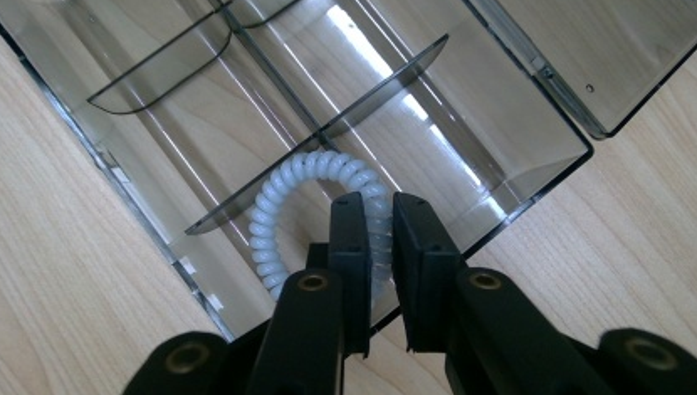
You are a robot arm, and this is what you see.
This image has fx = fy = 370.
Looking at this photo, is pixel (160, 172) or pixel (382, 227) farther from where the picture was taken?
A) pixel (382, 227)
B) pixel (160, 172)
B
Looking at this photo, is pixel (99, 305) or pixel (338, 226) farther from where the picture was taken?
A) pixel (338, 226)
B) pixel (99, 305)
B
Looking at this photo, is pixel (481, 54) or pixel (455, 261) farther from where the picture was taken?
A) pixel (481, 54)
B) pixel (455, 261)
A
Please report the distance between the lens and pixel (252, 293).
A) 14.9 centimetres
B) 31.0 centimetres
A
